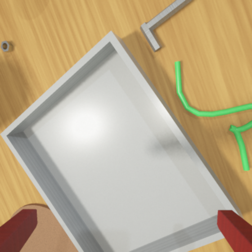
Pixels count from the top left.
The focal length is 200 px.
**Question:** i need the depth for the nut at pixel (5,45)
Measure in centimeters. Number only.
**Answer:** 19.9

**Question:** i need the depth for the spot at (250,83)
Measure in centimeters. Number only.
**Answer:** 14.6

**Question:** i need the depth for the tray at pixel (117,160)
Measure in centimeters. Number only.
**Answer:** 18.4

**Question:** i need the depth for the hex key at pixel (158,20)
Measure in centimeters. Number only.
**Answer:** 15.0

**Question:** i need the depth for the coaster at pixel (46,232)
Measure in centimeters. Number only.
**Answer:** 22.4

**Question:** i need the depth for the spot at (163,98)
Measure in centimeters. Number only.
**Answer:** 16.5

